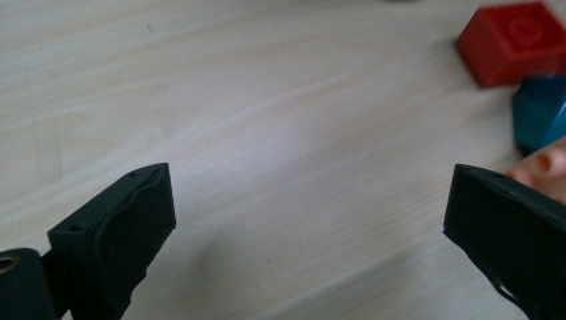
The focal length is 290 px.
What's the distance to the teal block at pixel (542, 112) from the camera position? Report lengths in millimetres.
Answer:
115
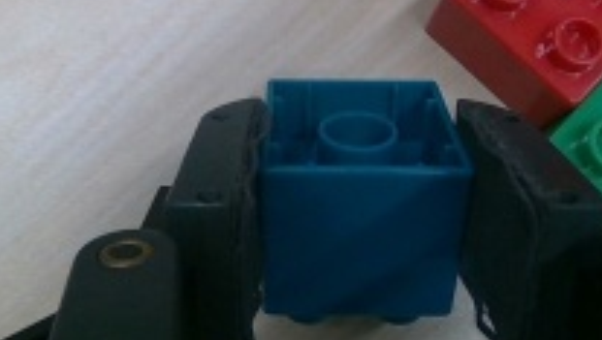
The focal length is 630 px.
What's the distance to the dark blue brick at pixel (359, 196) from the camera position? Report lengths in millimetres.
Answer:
85
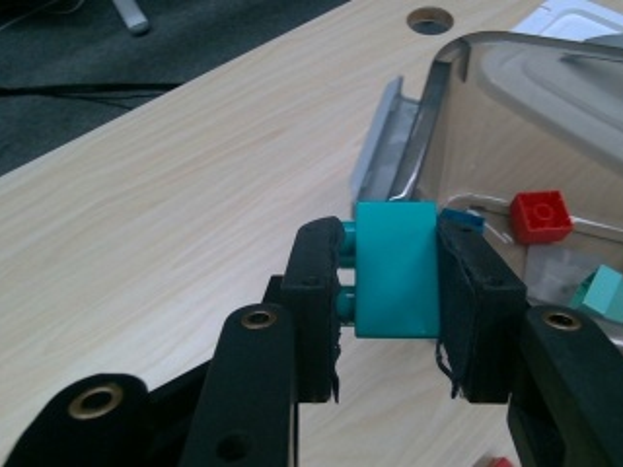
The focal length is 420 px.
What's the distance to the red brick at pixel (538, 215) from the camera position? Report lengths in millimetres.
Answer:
282
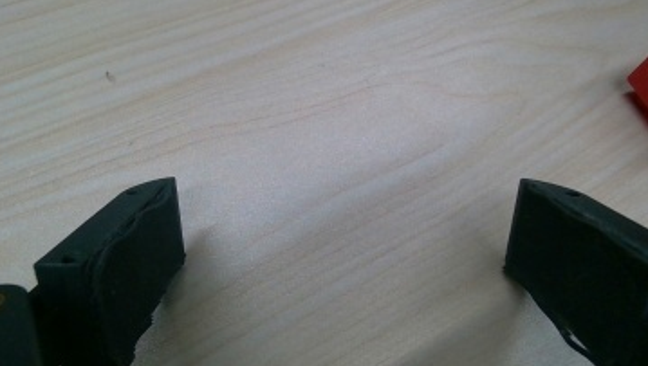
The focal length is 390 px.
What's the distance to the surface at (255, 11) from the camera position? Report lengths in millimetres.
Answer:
143
